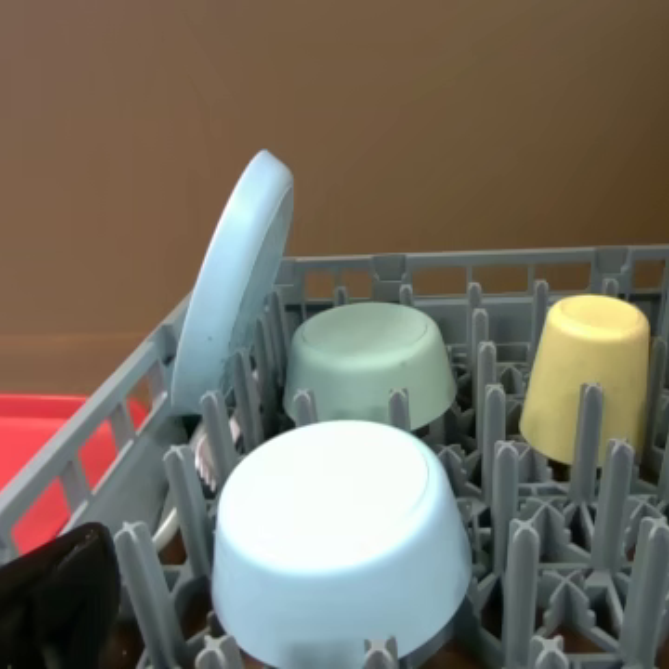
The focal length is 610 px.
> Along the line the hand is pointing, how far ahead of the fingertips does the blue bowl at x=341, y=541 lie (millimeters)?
Roughly 104mm
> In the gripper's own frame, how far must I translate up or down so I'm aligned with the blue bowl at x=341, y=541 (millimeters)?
96mm down
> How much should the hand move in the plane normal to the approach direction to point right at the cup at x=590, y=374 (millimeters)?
100mm to the right, 89mm down
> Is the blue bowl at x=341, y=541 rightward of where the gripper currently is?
No
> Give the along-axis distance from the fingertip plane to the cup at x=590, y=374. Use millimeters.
Roughly 225mm
